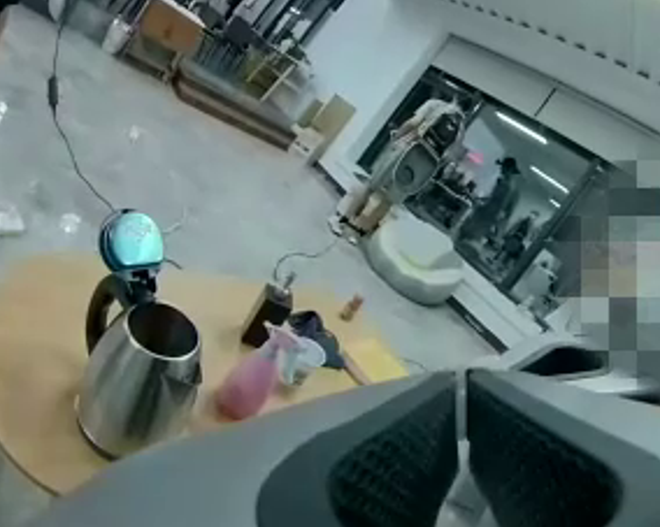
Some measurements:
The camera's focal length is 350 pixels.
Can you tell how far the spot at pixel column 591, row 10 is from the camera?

1.83 m

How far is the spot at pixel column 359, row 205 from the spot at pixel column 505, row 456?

3.57 m

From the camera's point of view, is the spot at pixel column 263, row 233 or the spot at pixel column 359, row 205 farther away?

The spot at pixel column 359, row 205

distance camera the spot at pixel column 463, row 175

3.53 m

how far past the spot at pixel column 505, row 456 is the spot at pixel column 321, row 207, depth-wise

3.52 m

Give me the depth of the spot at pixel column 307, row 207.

3.37 m

